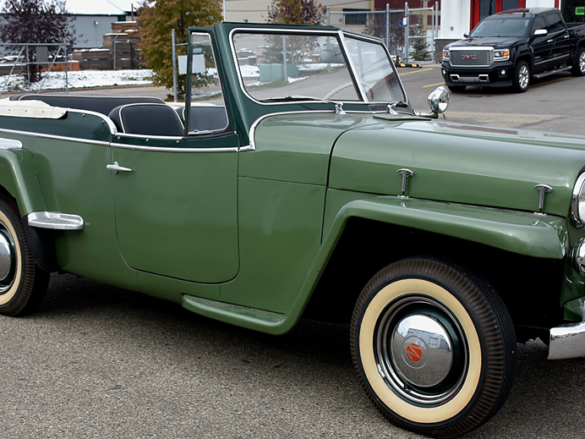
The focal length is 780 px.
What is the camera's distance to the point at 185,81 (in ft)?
13.4

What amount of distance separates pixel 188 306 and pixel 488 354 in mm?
1611

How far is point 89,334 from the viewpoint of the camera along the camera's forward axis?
4492 mm

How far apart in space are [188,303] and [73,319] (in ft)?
3.82

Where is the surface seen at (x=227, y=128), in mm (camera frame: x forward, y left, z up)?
(3803, 316, 443)

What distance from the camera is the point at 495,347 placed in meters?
2.95

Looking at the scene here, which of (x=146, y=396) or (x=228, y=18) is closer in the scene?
(x=146, y=396)

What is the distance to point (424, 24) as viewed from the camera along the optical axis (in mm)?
28948

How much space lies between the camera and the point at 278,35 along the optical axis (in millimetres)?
4246

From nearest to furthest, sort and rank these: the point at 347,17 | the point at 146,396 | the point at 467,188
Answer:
the point at 467,188 < the point at 146,396 < the point at 347,17

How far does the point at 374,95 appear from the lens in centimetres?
438

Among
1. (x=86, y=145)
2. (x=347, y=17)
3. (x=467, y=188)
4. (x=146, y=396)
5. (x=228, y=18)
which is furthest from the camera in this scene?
(x=228, y=18)

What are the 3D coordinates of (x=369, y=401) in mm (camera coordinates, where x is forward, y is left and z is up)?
(3564, -352, -836)

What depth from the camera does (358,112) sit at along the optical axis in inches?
164

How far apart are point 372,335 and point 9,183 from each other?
2509mm

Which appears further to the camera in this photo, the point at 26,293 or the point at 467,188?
the point at 26,293

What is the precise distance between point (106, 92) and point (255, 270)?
2205 centimetres

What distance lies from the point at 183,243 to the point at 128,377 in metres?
0.72

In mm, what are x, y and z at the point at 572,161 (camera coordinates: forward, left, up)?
(2960, -1074, 224)

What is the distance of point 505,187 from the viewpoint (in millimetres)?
3001

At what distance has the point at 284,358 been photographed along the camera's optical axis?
4093mm

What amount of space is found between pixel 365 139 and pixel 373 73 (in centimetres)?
117
